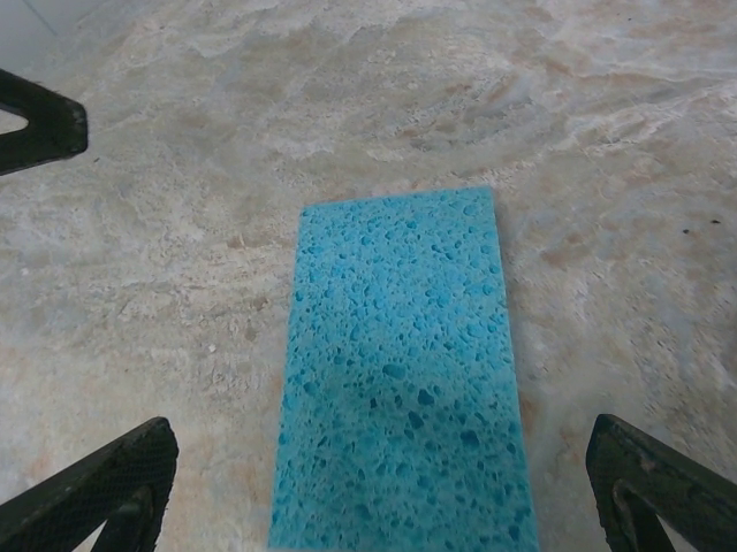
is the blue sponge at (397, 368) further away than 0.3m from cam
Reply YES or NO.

NO

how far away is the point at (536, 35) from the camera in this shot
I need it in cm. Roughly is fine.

approx. 22cm

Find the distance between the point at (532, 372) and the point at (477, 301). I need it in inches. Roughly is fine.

approx. 1in

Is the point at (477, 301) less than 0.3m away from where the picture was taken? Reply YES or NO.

YES

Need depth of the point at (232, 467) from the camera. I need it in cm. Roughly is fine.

approx. 15cm

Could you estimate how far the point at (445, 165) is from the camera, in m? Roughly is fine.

approx. 0.19m

